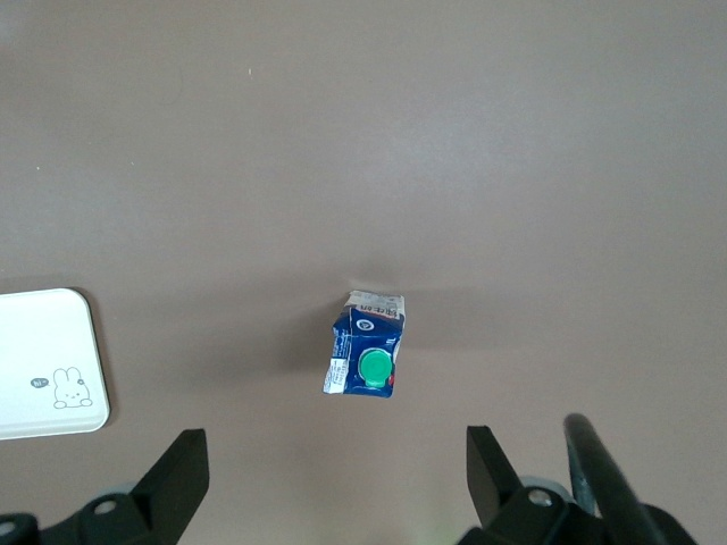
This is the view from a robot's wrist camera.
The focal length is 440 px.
Query: What distance separates pixel (708, 519) from the camera, in centimeters?
Result: ~65.3 cm
Query: Looking at this photo, what's the depth of pixel (685, 508), in centimeters?
Result: ~65.1 cm
Query: camera to pixel (426, 35) distance pls
In centimeters, please.
Result: ~56.4 cm
Query: distance pixel (506, 279) and pixel (424, 285)
In centimeters, please.
Result: ~11.3 cm
Query: What distance is pixel (609, 52) from the camera at, in centimeters?
Result: ~55.8 cm
Query: Along the viewing direction, how far away is pixel (424, 285), in centimeters?
Result: ~61.5 cm
Query: i need the depth for pixel (471, 403)
In centimeters, please.
Result: ~63.8 cm
